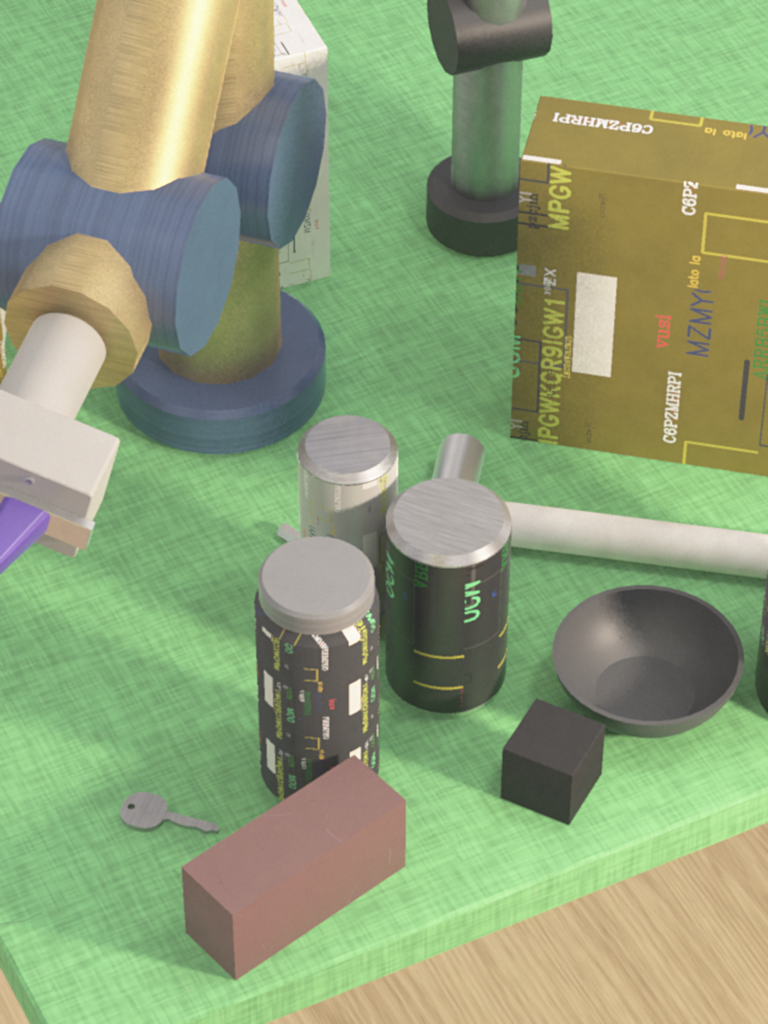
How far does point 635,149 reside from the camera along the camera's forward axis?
183.1cm

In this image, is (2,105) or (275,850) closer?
(275,850)

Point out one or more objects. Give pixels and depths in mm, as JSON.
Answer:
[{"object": "key", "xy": [157, 814], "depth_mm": 1762}, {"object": "can", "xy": [447, 595], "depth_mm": 1747}]

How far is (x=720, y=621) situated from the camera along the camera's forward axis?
71.69 inches

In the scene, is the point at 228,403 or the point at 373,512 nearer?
the point at 373,512

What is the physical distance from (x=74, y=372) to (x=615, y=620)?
13.43 inches

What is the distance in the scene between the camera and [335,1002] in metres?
2.783

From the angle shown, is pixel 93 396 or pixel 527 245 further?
pixel 93 396

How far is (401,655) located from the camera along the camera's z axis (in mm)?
1795

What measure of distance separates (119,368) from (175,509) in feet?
0.654

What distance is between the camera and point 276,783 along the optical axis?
69.28 inches

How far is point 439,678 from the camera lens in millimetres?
1792

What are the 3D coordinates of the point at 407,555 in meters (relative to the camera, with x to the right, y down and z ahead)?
(0.012, 0.023, 1.738)

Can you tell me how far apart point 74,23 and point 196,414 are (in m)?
0.434

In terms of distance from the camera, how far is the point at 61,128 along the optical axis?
2.180 m

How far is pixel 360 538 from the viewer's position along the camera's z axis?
5.863ft

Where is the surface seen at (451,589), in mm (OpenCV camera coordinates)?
(35, 40, 1743)

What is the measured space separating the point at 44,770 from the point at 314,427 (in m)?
0.233
